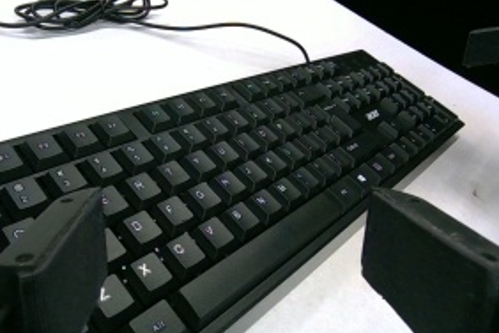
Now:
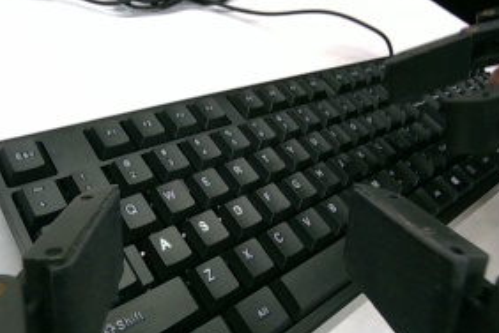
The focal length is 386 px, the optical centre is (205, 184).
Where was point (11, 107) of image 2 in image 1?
out of view
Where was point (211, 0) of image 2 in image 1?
[127, 18]
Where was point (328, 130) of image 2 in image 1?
[236, 139]
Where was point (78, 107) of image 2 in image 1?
out of view
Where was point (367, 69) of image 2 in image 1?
[279, 78]
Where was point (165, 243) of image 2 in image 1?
hidden
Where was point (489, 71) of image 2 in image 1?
[398, 73]
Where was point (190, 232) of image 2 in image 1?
hidden
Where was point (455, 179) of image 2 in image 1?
[362, 177]
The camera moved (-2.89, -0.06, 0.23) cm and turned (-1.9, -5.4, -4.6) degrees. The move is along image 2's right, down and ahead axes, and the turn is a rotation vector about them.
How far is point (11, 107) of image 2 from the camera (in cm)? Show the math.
Same point in image 1: out of view, so can't triangulate
Depth ≈ 19.5 cm
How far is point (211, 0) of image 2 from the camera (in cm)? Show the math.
Same point in image 1: (127, 18)
Lens distortion: small
With the camera's turn undone = (127, 18) rotated by (1.9, 5.4, 4.6) degrees = (177, 1)
Disparity in x = 177 − 211 = -34 px
Pixels from centre = 177 − 205 = -28 px
Depth = (focal length × move right − pixels from centre × move ahead) / disparity = (386 × (-2.89) − (-28) × 0.23) / (-34) = (-1115.54 − (-6.44)) / (-34) = -1109.1 / (-34) = 32.6 cm
